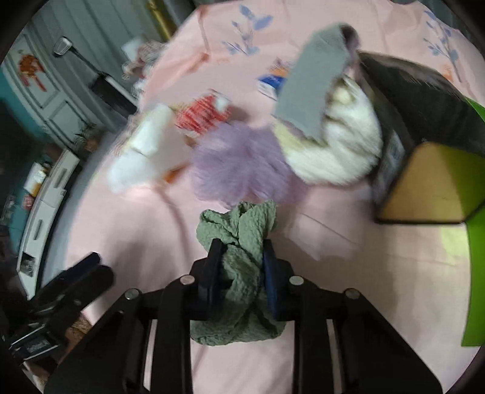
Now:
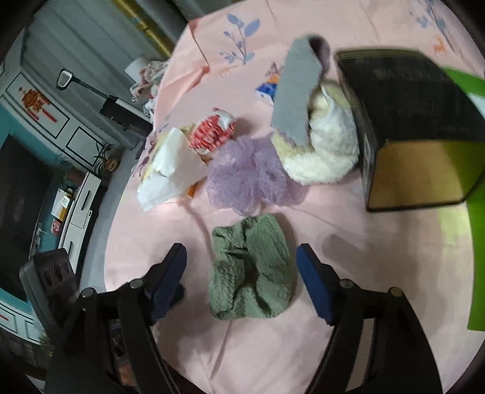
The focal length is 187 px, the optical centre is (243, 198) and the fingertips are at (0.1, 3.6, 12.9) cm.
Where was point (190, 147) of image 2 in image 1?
[177, 126]
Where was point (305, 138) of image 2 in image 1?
[318, 130]
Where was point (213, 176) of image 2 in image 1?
[199, 162]
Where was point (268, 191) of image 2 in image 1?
[266, 184]
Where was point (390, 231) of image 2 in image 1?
[395, 245]
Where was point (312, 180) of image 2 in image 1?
[320, 178]
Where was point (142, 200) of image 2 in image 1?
[113, 180]
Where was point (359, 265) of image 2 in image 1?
[361, 277]
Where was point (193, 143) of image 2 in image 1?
[181, 122]
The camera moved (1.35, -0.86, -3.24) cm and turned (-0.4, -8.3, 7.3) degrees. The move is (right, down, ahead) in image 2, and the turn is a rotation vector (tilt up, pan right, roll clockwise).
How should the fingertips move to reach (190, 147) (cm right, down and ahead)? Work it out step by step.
In image 1: (177, 126)
Lens distortion: too large to triangulate
Depth: about 25.4 cm
Right of the camera: about -7.6 cm
Down from the camera: about -7.4 cm
From the fingertips = (right, down, depth) - fingertips = (-7.6, -7.4, 25.4) - (0.1, 3.6, 12.9) = (-7.7, -11.0, 12.5) cm
Between the fingers? no
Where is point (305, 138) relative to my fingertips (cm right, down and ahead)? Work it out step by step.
In image 1: (318, 130)
Lens distortion: noticeable, but triangulation still works here
Without the rotation = (318, 130) rotated by (0.4, 8.3, -7.3) degrees = (341, 112)
Shift in x = 341 - 305 = 36 px
Pixels from centre = 341 - 243 = 98 px
Depth = (focal length * move right - pixels from centre * move ahead) / shift = (187 * 1.35 - 98 * (-3.24)) / 36 = (252.45 - (-317.52)) / 36 = 569.97 / 36 = 15.8 cm
Right of the camera: about 5.6 cm
Down from the camera: about -5.4 cm
From the fingertips = (right, down, depth) - fingertips = (5.6, -5.4, 15.8) - (0.1, 3.6, 12.9) = (5.5, -9.0, 2.9) cm
Between the fingers? no
